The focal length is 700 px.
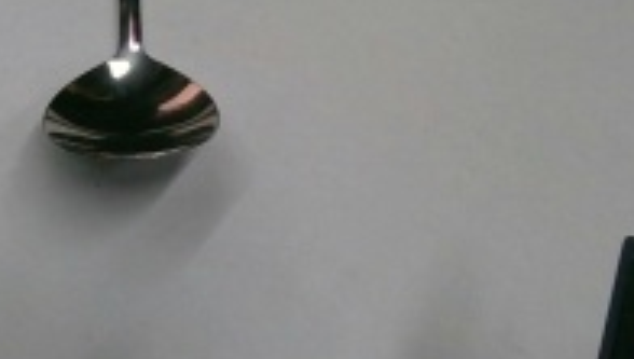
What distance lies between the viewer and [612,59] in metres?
0.209

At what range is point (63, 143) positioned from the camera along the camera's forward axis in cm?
13.0

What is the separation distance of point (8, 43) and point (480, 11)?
0.130m

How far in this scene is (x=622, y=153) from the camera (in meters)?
0.186

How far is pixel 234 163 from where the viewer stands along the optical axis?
15.8cm

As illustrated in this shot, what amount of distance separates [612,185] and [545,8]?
0.214 ft

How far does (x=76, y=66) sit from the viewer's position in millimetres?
166

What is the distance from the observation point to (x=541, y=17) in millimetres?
215

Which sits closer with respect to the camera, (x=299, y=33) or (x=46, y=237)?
(x=46, y=237)

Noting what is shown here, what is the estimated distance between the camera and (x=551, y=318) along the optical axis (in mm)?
151

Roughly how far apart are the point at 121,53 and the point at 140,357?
0.080 meters

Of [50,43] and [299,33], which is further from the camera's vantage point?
[299,33]

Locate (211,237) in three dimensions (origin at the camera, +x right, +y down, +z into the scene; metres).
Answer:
(-0.022, 0.012, 0.144)

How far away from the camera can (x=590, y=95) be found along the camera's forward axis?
0.198 m

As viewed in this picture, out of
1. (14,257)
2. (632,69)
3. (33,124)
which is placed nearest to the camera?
(14,257)

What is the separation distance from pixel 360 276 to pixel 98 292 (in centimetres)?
5.3

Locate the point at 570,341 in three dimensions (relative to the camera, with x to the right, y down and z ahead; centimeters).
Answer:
(4.9, 3.2, 14.8)

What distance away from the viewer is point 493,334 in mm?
145

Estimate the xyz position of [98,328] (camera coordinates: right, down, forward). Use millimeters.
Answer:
(-41, 28, 126)

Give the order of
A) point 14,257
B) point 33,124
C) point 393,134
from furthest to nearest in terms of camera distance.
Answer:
point 393,134, point 33,124, point 14,257

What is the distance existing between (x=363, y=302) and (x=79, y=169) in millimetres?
66

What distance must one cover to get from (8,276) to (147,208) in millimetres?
32

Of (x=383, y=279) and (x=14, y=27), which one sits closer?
(x=383, y=279)
